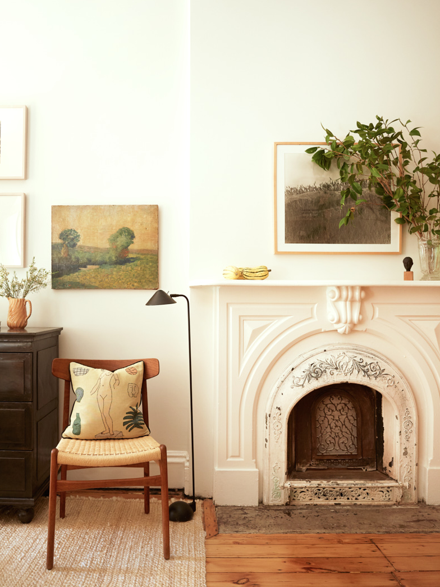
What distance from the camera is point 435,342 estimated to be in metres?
2.57

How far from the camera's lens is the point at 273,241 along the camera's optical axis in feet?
8.63

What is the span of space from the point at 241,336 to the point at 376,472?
4.09ft

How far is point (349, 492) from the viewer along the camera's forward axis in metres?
2.53

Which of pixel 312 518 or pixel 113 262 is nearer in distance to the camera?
pixel 312 518

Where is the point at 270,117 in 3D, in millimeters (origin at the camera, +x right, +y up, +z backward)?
(315, 1091, -2636)

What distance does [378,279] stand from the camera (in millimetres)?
2628

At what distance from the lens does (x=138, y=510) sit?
2455 millimetres

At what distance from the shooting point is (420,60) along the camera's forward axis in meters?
2.65

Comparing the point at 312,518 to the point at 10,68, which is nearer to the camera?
the point at 312,518

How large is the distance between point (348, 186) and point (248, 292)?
3.00 ft

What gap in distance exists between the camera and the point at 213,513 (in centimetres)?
241

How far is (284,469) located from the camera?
2500 millimetres

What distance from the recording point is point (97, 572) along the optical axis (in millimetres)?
1876

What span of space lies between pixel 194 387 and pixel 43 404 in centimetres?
90

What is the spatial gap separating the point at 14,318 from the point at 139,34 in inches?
78.7

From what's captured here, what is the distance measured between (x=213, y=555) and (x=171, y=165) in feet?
7.38

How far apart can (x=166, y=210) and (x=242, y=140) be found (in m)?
0.66

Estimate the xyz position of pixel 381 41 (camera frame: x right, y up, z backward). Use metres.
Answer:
(1.01, 1.56, -2.65)

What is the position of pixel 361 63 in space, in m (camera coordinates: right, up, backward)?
(0.88, 1.43, -2.65)
